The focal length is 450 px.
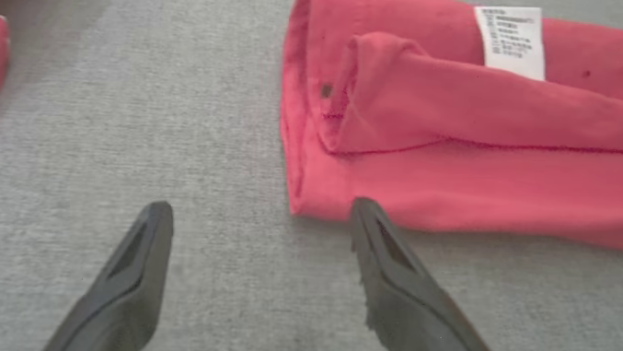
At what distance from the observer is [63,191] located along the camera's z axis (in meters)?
0.138

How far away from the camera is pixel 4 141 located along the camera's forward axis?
14.4 cm

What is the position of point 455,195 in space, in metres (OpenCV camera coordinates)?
(0.047, 0.007, 0.155)

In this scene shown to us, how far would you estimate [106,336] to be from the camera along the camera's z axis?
0.068 m

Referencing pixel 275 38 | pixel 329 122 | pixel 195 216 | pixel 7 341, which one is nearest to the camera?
pixel 7 341

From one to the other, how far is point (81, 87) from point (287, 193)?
0.298 feet

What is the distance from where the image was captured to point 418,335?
7.6cm

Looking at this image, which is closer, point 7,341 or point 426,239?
point 7,341

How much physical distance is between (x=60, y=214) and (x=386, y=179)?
0.353ft

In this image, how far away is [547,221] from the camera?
0.516ft

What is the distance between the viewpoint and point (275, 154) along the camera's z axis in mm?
165

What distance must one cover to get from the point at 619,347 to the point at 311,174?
0.366 ft

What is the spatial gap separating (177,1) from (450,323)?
0.649ft

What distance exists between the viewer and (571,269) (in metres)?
0.163

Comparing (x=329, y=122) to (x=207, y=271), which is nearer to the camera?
(x=207, y=271)

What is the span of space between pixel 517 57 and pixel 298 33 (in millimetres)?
83

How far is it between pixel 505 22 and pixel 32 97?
18.1 cm

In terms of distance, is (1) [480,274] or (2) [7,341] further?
(1) [480,274]

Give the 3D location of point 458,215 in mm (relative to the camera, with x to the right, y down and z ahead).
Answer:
(47, 13, 153)

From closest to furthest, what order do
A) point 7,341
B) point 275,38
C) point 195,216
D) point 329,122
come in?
point 7,341, point 195,216, point 329,122, point 275,38

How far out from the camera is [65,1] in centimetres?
19.9

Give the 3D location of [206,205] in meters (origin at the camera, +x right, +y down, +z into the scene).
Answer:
(-0.035, 0.010, 0.146)

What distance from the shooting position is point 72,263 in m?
0.126
